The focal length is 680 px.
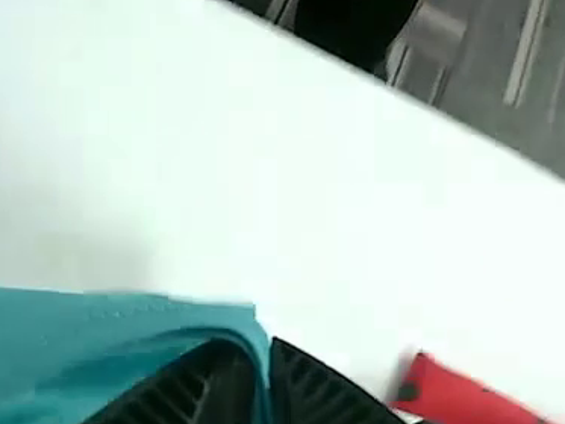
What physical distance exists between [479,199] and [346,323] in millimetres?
96

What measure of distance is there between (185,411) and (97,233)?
170 millimetres

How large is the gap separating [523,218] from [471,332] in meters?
0.068

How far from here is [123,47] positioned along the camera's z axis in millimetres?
306

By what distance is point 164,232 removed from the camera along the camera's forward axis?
0.275 m

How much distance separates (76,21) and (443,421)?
22.6cm

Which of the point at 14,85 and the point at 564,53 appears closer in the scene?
the point at 14,85

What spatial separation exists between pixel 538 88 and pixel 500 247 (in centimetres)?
110.3

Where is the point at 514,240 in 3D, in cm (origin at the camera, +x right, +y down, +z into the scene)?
(10.9, 1.3, 32.1)

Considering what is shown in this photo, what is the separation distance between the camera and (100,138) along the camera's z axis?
285 millimetres

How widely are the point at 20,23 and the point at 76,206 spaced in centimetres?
8.7

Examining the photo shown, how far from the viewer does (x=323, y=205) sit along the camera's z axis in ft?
0.985

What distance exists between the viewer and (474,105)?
1257 mm

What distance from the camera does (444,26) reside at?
131.4cm

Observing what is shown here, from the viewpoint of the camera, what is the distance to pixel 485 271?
0.309m

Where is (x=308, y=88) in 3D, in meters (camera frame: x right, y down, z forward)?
(0.012, -0.058, 0.325)

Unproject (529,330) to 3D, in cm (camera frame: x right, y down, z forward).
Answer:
(11.1, 5.3, 30.2)

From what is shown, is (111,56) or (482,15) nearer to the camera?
(111,56)

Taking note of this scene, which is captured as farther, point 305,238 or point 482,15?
point 482,15

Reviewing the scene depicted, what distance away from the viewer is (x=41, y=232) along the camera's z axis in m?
0.262

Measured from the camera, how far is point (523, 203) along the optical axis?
0.331 m
